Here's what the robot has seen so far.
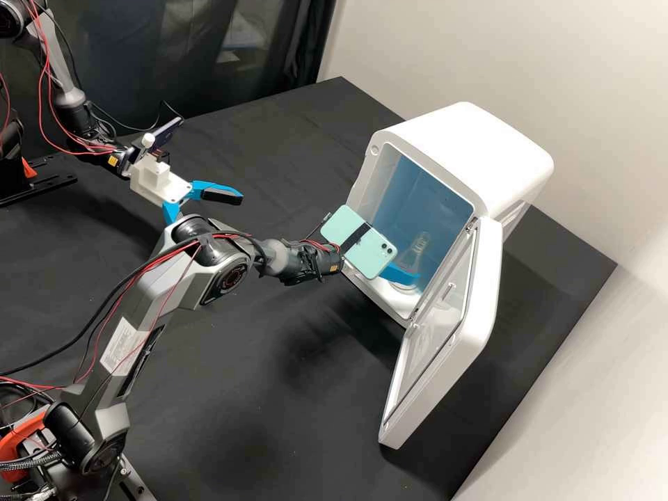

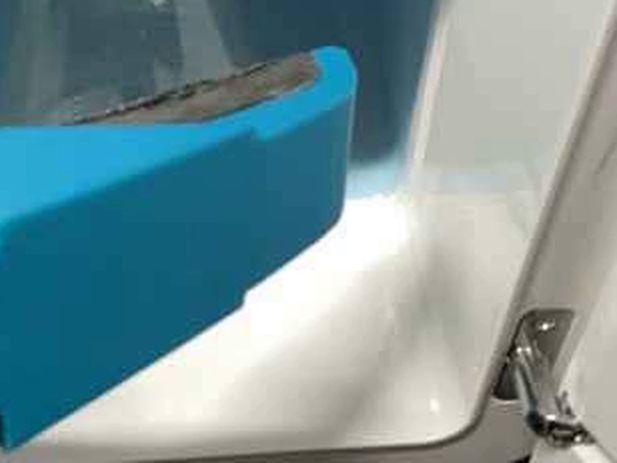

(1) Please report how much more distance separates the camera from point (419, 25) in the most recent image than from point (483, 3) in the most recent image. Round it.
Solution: Around 2 inches
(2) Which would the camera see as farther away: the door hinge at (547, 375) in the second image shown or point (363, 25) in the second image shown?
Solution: Point (363, 25) in the second image shown
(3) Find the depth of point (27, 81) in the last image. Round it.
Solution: Around 8 inches
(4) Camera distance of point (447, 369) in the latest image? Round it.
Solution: Around 9 inches
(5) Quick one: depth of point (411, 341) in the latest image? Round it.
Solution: Around 9 inches
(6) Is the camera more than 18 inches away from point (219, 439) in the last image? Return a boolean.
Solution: False
